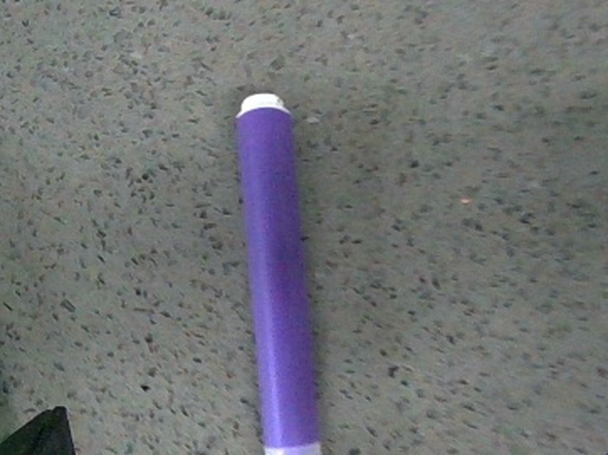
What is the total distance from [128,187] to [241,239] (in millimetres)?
37

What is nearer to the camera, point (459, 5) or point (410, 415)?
point (410, 415)

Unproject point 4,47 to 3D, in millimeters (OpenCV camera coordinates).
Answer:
(-92, -55, 207)

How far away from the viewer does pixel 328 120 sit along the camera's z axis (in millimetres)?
201

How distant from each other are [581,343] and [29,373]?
0.515ft

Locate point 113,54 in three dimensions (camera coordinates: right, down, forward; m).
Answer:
(-0.058, -0.052, 0.206)

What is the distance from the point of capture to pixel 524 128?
0.200 metres

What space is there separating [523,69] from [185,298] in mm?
118

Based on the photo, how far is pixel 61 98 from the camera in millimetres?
203

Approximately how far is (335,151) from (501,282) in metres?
0.060

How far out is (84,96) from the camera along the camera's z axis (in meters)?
0.203

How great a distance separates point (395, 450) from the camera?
182 mm

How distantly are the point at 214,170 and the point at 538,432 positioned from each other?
0.118 m

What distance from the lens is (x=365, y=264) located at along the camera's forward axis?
0.192m

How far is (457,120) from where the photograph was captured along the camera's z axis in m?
0.201

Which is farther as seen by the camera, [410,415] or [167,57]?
[167,57]

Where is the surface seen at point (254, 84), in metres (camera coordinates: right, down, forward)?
(-0.015, -0.042, 0.203)

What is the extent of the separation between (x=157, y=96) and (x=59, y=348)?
80 millimetres

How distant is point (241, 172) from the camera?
19.4 centimetres

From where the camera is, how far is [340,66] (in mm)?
204
